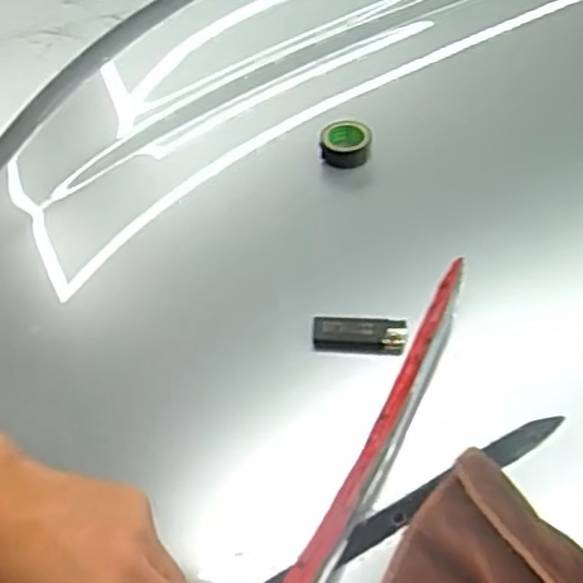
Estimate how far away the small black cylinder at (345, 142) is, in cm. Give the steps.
Opposite edges: (319, 145), (371, 145)
Actual size ~ 4.8 cm
Size in the image = 371 - 319 = 52 px
Focal length ~ 790 px
Distance from the camera = focal length * actual size / size in the image = 790 * 4.8 / 52 = 72.9 cm
